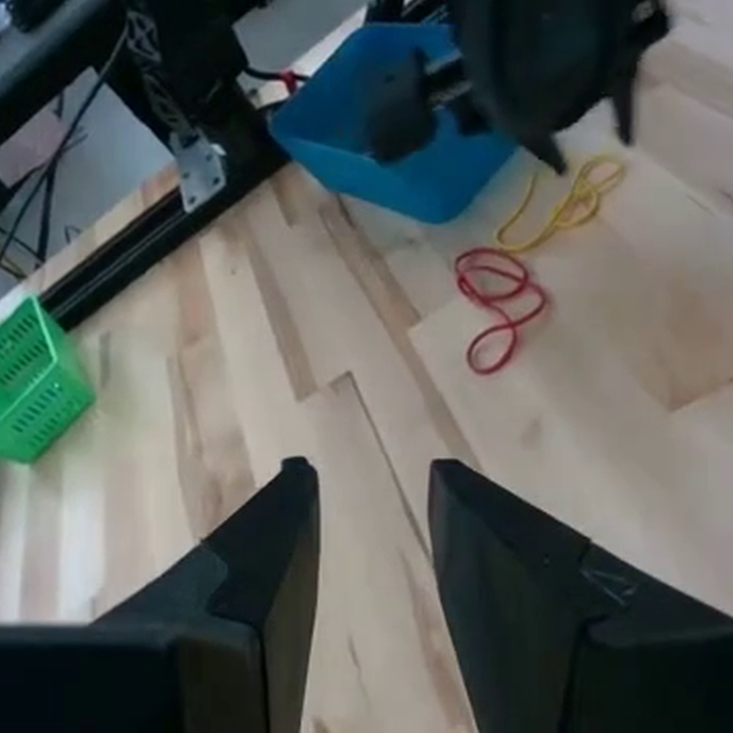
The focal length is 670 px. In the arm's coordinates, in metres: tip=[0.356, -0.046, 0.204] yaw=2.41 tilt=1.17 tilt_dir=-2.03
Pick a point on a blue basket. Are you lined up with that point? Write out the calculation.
Blue basket: at (420, 187)
Where the gripper would land if lowered straight down: below the image
Offset right in the image ≈ -0.029 m
Offset up in the image ≈ 0.317 m
Image right, in the arm's axes = (cos(yaw), sin(yaw)) = (cos(2.41), sin(2.41)) = (-0.744, 0.668)
Image up, in the arm's axes = (-sin(yaw), cos(yaw)) = (-0.668, -0.744)
Move = offset right × image right + offset up × image up = -0.029 × (-0.744, 0.668) + 0.317 × (-0.668, -0.744) = (-0.190, -0.255) m
New position = tip + move = (0.356, -0.046) + (-0.190, -0.255) = (0.166, -0.301) m
Length of the move = √((-0.190)² + (-0.255)²) = 0.318 m
Lined up (within 0.02 m)? 0.318 ≥ 0.02, so no
